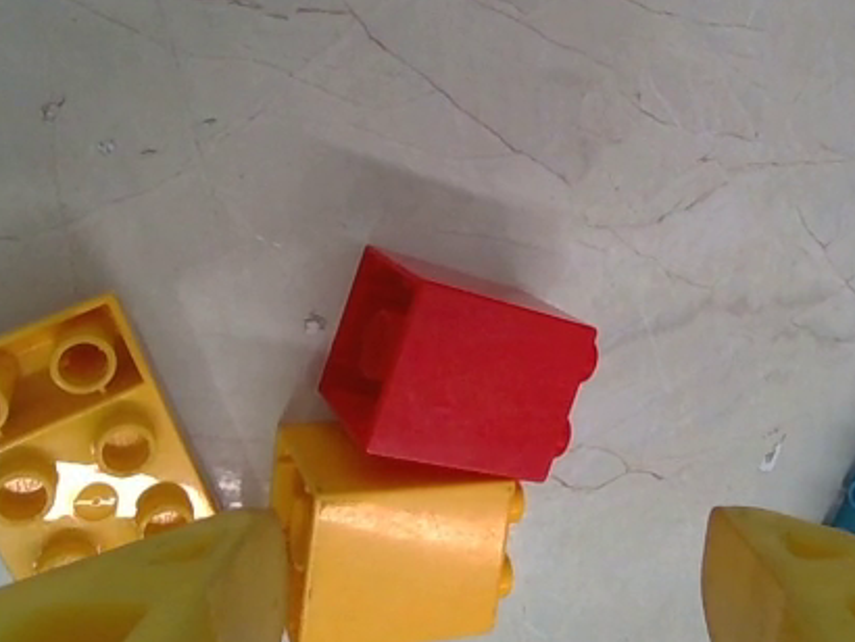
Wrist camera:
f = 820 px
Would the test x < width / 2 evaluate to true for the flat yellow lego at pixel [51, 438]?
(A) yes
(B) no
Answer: A
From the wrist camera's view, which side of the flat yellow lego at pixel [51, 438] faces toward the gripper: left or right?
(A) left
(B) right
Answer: B
